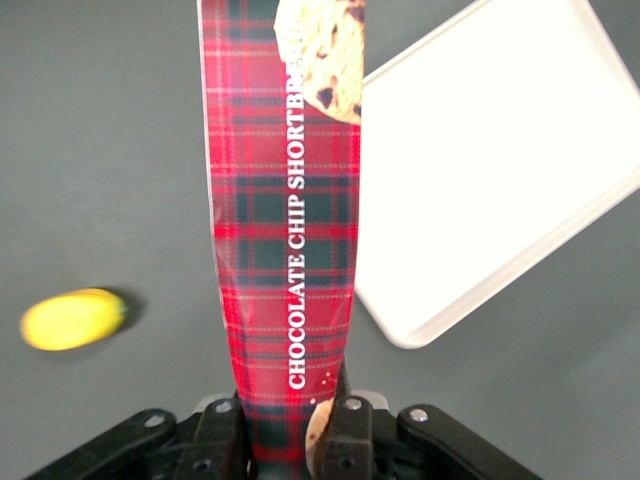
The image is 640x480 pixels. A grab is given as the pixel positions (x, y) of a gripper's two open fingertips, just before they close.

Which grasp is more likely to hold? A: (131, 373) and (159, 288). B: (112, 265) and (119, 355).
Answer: B

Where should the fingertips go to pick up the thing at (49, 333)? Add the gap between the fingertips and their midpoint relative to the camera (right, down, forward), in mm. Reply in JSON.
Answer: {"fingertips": [[77, 279], [93, 350]], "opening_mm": 70, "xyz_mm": [-226, 67, 367]}

